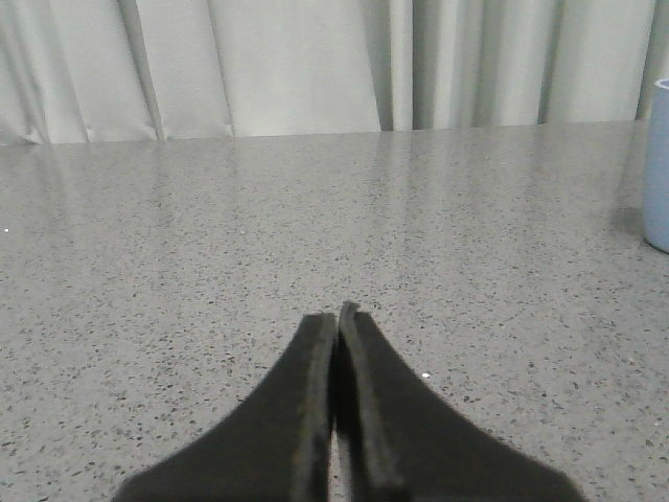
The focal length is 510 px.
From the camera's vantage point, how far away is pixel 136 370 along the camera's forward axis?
24.3cm

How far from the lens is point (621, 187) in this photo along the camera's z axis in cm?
45.6

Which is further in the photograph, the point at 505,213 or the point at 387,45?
the point at 387,45

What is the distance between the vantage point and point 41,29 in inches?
23.64

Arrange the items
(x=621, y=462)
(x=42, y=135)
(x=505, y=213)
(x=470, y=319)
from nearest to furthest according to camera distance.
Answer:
(x=621, y=462) < (x=470, y=319) < (x=505, y=213) < (x=42, y=135)

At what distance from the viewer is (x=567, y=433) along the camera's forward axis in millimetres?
202

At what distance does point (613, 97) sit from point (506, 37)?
0.559 ft

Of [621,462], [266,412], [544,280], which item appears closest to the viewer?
[266,412]

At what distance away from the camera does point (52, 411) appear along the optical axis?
220 mm

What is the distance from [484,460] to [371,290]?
0.242 meters

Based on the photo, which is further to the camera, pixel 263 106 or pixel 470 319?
pixel 263 106

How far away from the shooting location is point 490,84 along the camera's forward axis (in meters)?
0.700

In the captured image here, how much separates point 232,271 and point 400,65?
1.401 ft

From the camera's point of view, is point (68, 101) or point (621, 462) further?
point (68, 101)

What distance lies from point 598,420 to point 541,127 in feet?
1.756

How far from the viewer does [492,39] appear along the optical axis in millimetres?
678

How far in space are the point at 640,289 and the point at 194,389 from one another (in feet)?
0.825

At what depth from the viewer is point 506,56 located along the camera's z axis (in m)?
0.675

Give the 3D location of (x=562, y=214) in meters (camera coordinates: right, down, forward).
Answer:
(0.178, -0.010, 0.403)

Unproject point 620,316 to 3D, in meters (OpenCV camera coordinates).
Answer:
(0.151, 0.047, 0.274)

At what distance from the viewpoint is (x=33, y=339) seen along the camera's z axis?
26.8cm

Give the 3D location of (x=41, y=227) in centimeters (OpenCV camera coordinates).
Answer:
(-23.2, 0.0, 40.7)

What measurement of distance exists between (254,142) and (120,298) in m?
0.364
